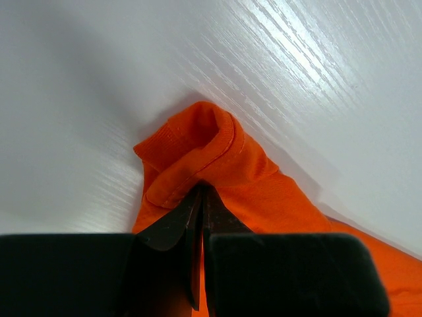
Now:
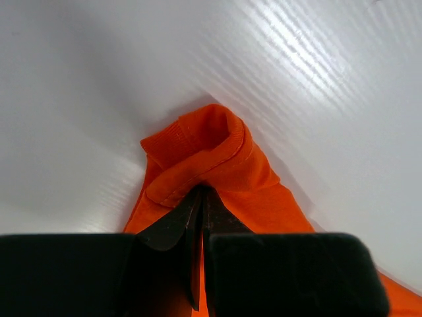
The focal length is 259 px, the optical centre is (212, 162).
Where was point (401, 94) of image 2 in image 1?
out of view
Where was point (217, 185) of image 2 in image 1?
moved
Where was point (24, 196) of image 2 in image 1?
[66, 107]
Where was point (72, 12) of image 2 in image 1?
out of view
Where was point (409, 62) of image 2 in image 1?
out of view
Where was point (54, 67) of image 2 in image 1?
out of view
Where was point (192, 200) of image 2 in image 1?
on the gripper
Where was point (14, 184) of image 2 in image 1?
[57, 89]
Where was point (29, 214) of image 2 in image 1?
[69, 133]
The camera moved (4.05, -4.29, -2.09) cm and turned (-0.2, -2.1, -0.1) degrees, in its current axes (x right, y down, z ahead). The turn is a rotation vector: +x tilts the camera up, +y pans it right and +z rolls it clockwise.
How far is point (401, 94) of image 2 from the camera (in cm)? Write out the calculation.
Same point in image 1: out of view, so can't triangulate
Estimated depth ~ 13.4 cm
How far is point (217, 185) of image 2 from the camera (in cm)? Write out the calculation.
Same point in image 1: it moved, so can't triangulate
Estimated depth ~ 14.4 cm
